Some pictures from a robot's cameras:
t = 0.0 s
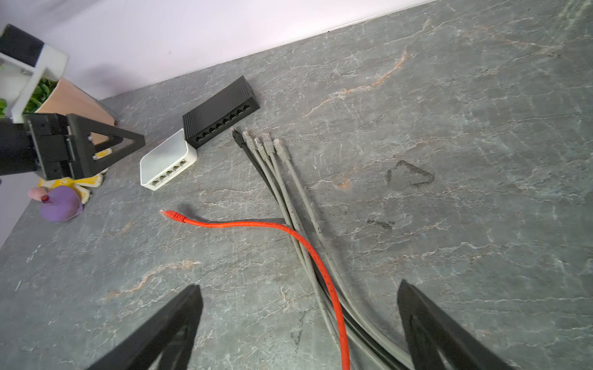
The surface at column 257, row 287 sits 0.245 m from the camera.
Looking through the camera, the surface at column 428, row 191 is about 0.226 m away.
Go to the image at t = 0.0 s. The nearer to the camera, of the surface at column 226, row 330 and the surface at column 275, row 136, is the surface at column 226, row 330.
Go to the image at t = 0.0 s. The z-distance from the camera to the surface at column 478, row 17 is 0.297 m.
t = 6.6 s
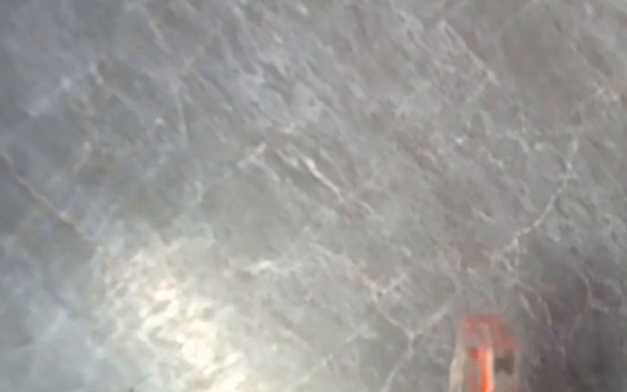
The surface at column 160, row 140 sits 0.111 m from the camera.
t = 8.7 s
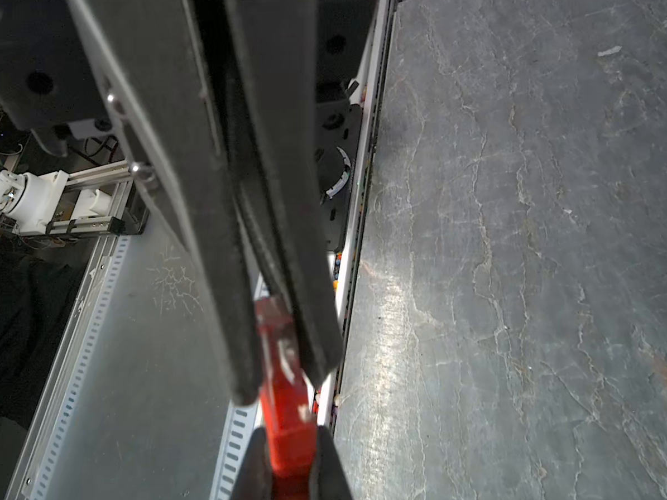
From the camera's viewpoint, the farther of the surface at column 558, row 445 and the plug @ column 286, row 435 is the surface at column 558, row 445.
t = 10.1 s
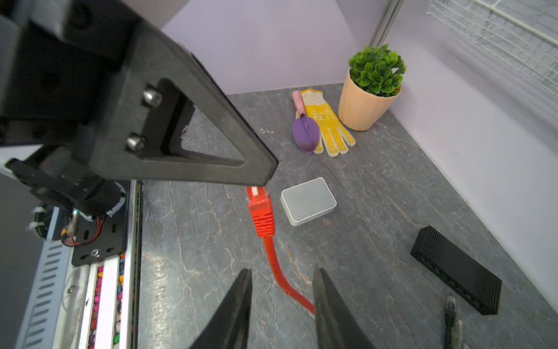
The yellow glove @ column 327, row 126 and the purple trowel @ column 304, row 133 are 0.087 m apart.
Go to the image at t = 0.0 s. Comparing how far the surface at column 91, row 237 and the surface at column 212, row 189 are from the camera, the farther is the surface at column 91, row 237.
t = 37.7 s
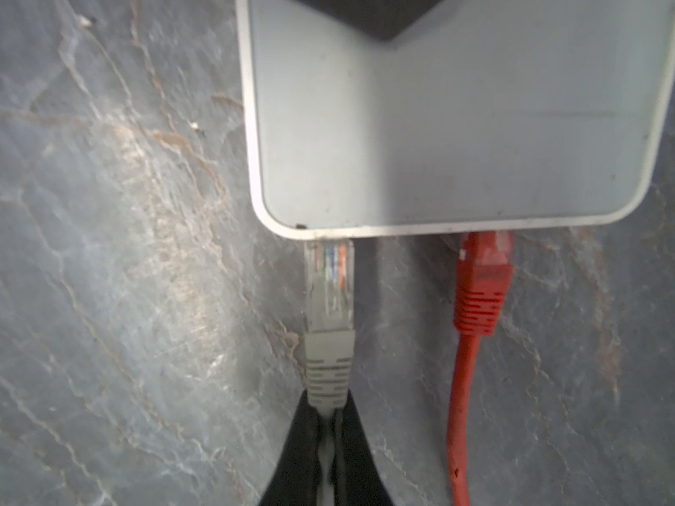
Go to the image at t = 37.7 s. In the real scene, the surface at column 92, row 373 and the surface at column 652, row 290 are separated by 0.207 m, point to point.
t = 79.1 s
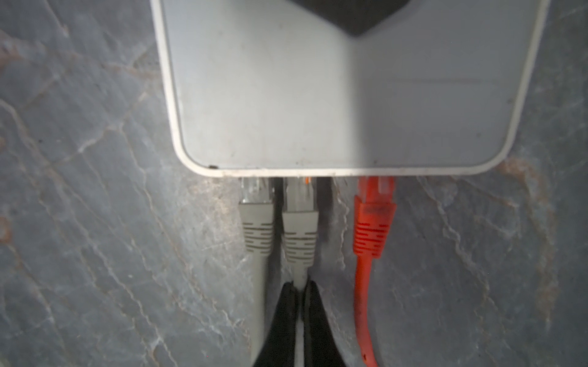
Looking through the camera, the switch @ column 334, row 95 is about 0.061 m away.
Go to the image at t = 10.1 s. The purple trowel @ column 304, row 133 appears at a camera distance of 0.503 m.
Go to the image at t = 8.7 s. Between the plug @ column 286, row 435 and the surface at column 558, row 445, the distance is 0.310 m.
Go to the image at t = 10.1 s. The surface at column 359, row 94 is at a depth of 0.471 m.
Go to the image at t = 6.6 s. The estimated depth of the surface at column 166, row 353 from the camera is 0.111 m.
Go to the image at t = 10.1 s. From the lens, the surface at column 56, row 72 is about 0.069 m away.
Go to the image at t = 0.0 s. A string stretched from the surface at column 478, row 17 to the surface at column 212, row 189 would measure 0.460 m.
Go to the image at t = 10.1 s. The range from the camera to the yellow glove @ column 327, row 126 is 0.549 m.
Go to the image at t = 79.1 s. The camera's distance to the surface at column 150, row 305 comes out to 0.105 m.
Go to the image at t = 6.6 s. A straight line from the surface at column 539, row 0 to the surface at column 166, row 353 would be 0.092 m long.
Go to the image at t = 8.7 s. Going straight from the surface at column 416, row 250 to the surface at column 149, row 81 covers 0.375 m.
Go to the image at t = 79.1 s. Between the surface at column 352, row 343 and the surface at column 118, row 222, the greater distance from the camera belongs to the surface at column 352, row 343.
